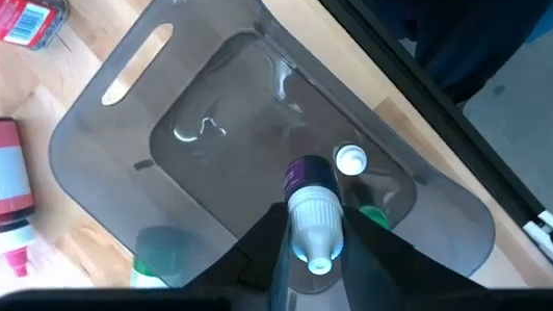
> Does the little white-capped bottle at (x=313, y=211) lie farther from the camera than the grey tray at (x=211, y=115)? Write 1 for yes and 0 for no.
0
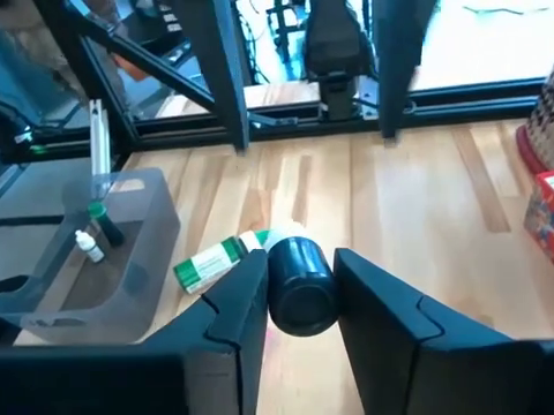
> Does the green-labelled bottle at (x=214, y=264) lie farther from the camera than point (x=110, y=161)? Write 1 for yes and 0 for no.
0
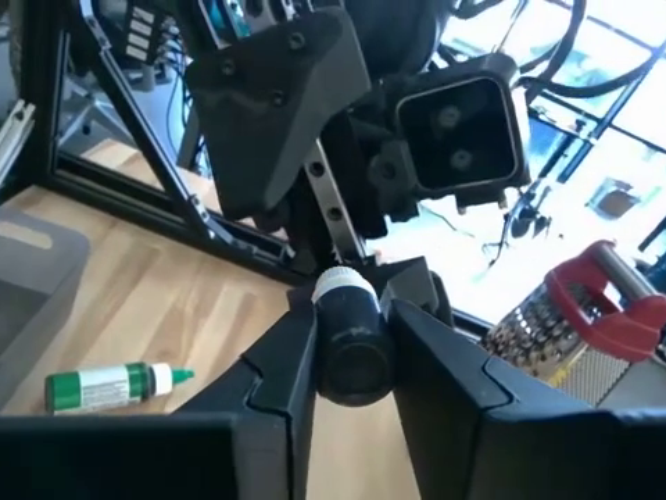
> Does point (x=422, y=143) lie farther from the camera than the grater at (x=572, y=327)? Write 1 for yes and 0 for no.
0
